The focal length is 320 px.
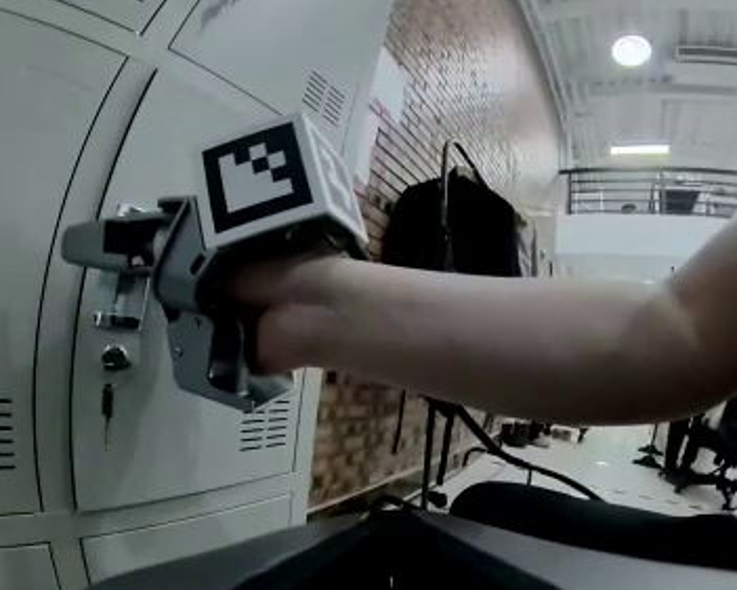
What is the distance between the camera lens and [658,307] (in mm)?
118

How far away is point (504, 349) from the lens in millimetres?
132

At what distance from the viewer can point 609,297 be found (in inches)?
5.12

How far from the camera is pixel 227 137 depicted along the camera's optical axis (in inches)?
5.77

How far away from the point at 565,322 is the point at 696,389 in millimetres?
82

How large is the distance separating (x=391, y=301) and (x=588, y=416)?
4.55 inches

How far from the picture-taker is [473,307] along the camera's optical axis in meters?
0.14

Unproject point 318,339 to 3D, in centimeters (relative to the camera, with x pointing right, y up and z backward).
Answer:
(-2.4, -2.0, -14.9)

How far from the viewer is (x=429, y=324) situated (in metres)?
0.14

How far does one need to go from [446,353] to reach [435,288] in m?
0.03

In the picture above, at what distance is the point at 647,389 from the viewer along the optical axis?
4.44 inches

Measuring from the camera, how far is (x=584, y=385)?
0.402ft

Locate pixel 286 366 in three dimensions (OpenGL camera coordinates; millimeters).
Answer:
(-44, -37, -163)
